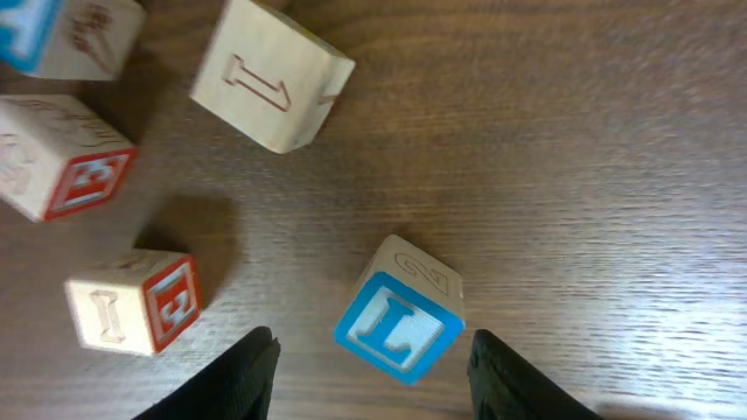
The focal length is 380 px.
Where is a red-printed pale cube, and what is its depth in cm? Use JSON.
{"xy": [65, 155], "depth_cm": 11.9}
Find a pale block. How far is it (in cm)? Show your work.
Pixel: (273, 76)
Opposite edges: (233, 126), (299, 25)
Size in the image = √((299 - 233)² + (126 - 25)²) = 121 px
True size ≈ 3.2 cm
Depth = focal length × true size / size in the image = 380 × 3.2 / 121 = 10.0 cm
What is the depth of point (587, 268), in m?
0.129
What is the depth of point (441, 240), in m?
0.136
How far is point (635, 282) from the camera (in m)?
0.128
